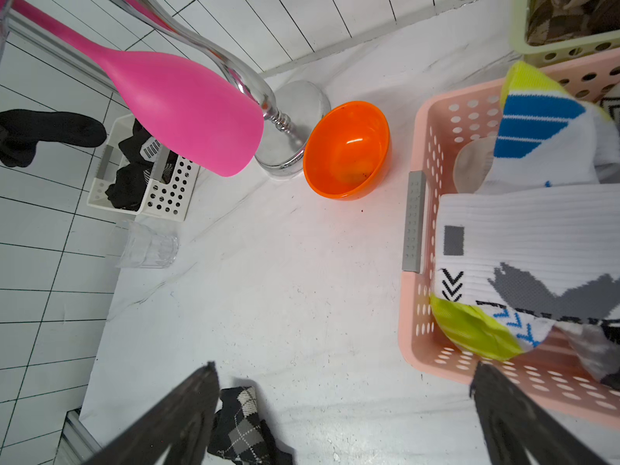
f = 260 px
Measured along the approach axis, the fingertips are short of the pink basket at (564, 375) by 3 inches.
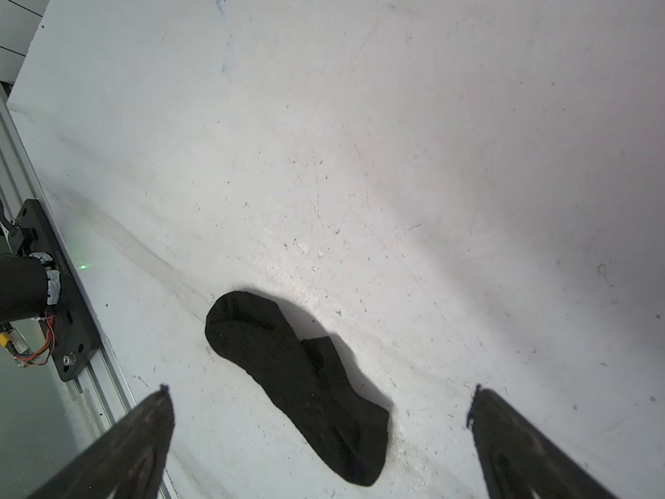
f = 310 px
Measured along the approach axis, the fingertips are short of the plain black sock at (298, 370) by 3 inches.
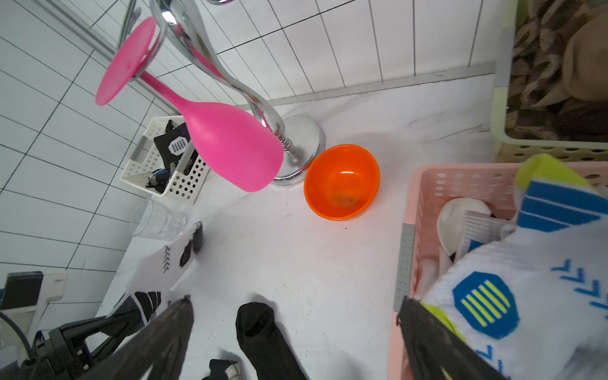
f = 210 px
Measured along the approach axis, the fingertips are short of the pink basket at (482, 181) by 6 inches.
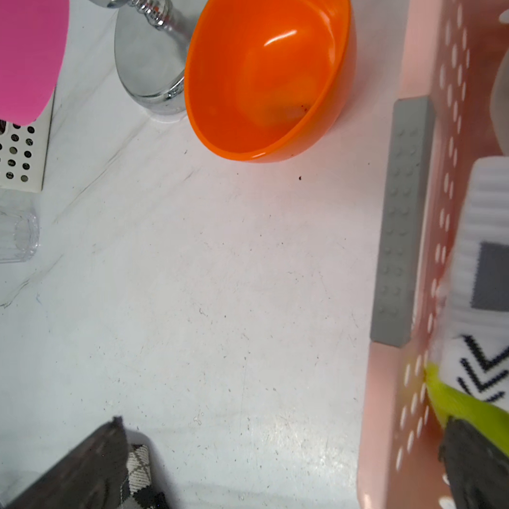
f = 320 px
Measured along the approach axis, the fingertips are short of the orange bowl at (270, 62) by 7 inches.
